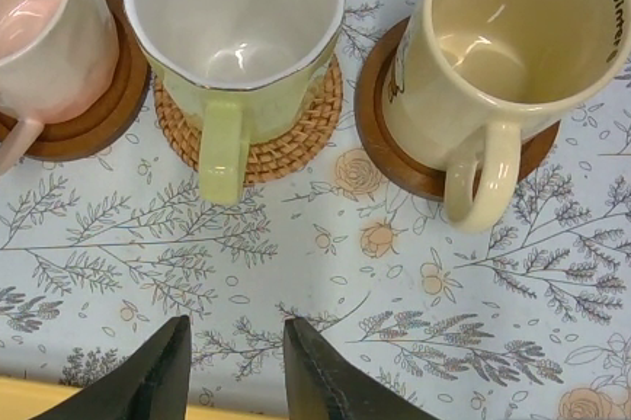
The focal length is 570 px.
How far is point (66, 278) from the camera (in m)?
0.325
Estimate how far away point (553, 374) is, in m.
0.303
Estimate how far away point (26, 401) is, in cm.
31.7
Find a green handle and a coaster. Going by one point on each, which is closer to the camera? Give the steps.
Green handle: at (226, 134), depth ≈ 21.7 cm
Coaster: at (406, 173), depth ≈ 30.6 cm
Depths: 21.7 < 30.6
Closer to the camera: green handle
